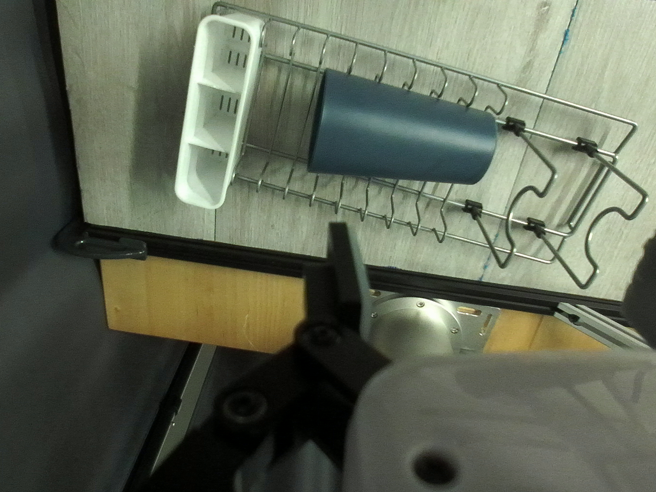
Depth of the white caddy at 250,82 from the viewer?
(a) 84.5 centimeters
(b) 39.3 centimeters
(c) 18.3 centimeters
(d) 8.5 centimeters
(b) 39.3 centimeters

How far apart, point to point, are the white caddy at 250,82 and the cup at 407,127?
(a) 19.2 centimeters
(b) 27.9 centimeters
(c) 13.2 centimeters
(d) 9.1 centimeters
(c) 13.2 centimeters

If I'm looking through this camera, how far away is the cup at 407,127?
(a) 269.8 centimeters
(b) 40.4 centimeters
(c) 143.2 centimeters
(d) 76.0 centimeters
(b) 40.4 centimeters

Answer this for the image: the surface at 270,318 closer to the camera than the surface at 519,381?
(a) No
(b) Yes
(a) No

i need the depth for the surface at 148,271
(a) 41.9 centimeters
(b) 58.7 centimeters
(b) 58.7 centimeters

Let me know the depth of the surface at 640,144.
(a) 198.0 centimeters
(b) 98.0 centimeters
(c) 400.4 centimeters
(d) 48.5 centimeters
(d) 48.5 centimeters

From the camera's point of view, is the surface at 116,463 more than 30 centimeters away?
(a) Yes
(b) No
(a) Yes

